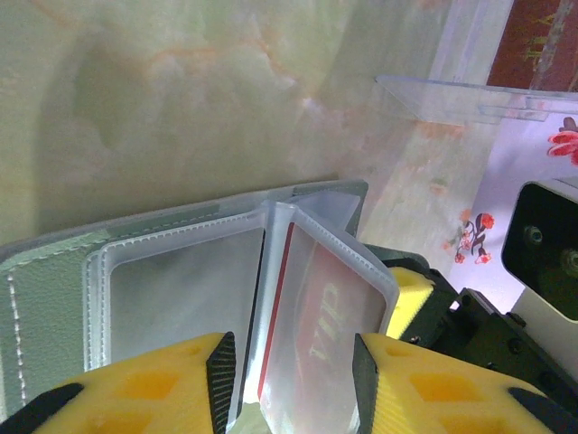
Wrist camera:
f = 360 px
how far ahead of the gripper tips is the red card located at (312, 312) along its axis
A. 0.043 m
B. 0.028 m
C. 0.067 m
B. 0.028 m
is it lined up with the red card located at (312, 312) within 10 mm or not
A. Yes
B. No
B. No
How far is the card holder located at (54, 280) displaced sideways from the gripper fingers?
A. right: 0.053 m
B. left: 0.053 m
B. left: 0.053 m
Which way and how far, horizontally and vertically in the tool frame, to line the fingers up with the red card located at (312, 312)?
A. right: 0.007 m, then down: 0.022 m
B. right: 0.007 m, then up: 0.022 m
A. right: 0.007 m, then down: 0.022 m
